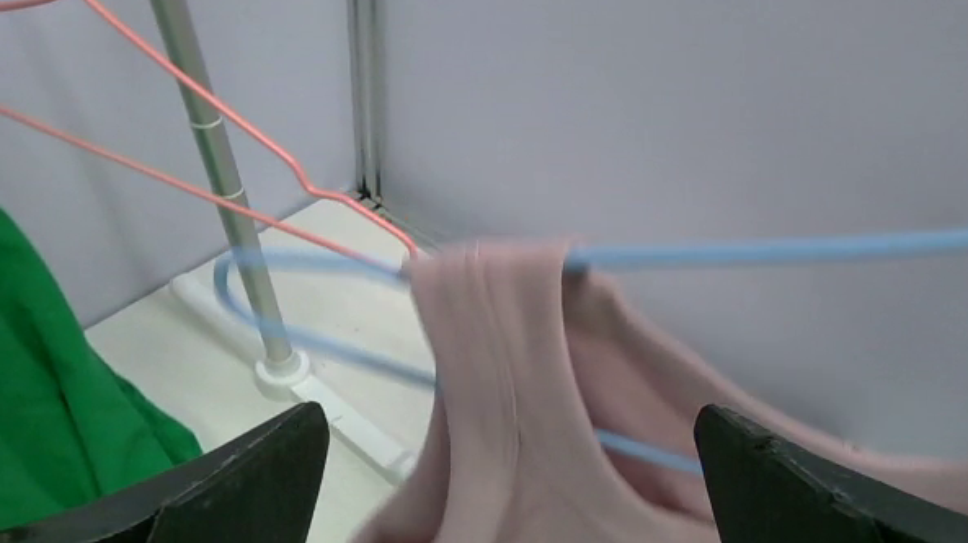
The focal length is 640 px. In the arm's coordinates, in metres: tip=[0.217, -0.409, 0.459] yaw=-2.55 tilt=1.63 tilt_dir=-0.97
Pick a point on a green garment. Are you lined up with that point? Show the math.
Green garment: at (82, 436)
Where the gripper would land if lowered vertically: below the image
Offset right in the image ≈ -0.265 m
Offset up in the image ≈ 0.163 m
Image right, in the arm's axes = (cos(yaw), sin(yaw)) = (cos(-2.55), sin(-2.55)) = (-0.830, -0.558)
Image up, in the arm's axes = (-sin(yaw), cos(yaw)) = (0.558, -0.830)
Move = offset right × image right + offset up × image up = -0.265 × (-0.830, -0.558) + 0.163 × (0.558, -0.830) = (0.311, 0.013) m
New position = tip + move = (0.217, -0.409) + (0.311, 0.013) = (0.528, -0.396) m
Length of the move = √(0.311² + 0.013²) = 0.311 m
Lined up (within 0.02 m)? 0.311 ≥ 0.02, so no
